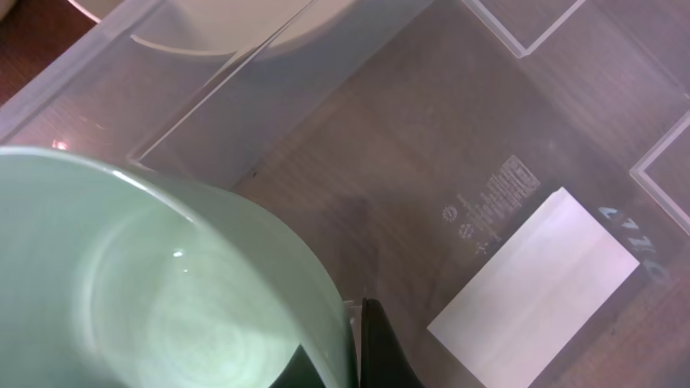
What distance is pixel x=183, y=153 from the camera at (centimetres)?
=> 21.5 centimetres
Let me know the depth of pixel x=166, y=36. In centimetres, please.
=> 22.0 centimetres
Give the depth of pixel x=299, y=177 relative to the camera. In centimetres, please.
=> 21.7 centimetres
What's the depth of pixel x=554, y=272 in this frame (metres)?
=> 0.219 metres
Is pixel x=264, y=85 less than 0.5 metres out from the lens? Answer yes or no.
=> yes
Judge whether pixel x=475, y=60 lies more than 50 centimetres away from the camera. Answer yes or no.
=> no
